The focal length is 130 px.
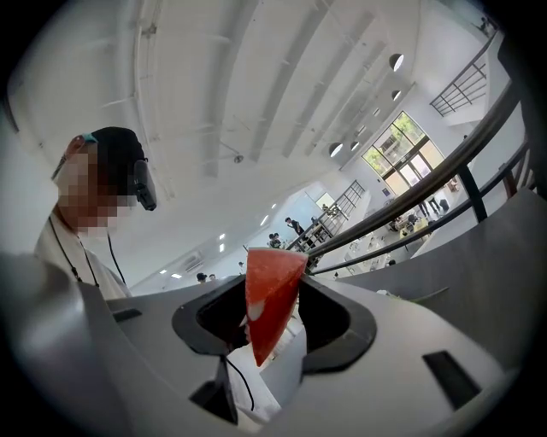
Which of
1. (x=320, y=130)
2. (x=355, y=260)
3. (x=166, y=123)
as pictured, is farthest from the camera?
(x=320, y=130)

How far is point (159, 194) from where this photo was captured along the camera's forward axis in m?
2.000

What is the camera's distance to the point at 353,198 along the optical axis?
17.358 feet

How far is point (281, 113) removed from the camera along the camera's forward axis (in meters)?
2.720

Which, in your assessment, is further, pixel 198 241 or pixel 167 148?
pixel 198 241

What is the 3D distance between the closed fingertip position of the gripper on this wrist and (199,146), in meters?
2.770

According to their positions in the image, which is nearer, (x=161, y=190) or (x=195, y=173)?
(x=161, y=190)

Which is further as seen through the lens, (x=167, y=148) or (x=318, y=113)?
(x=318, y=113)

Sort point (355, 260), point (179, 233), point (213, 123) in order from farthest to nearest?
1. point (179, 233)
2. point (213, 123)
3. point (355, 260)

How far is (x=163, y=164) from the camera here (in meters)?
1.717

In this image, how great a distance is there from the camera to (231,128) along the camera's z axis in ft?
7.496

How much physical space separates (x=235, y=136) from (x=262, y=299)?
315.2 centimetres

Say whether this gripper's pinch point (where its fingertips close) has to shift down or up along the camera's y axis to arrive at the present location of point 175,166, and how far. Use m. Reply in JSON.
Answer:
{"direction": "up", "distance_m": 0.948}

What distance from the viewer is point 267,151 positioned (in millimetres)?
3653

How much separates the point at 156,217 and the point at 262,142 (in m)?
3.074

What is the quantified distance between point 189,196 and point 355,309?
330.3 centimetres

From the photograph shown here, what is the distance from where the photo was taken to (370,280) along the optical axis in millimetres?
556

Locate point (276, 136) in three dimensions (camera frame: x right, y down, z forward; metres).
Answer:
(0.080, -2.224, 3.355)

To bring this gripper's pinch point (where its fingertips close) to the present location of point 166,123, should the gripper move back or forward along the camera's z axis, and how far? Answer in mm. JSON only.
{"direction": "forward", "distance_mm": 1222}

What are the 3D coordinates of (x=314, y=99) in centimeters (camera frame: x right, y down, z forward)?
(111.8, -320.8, 278.9)

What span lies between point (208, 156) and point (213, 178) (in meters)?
0.650

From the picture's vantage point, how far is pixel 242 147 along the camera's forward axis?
2918 mm

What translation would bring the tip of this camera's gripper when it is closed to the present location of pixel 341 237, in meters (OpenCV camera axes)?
(0.449, 0.095, 0.676)

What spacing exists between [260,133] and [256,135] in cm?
10.0

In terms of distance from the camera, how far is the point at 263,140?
313.0cm

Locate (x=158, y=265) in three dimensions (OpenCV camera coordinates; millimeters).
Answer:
(-2039, 888, 1761)

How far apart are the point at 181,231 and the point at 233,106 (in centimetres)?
259.5
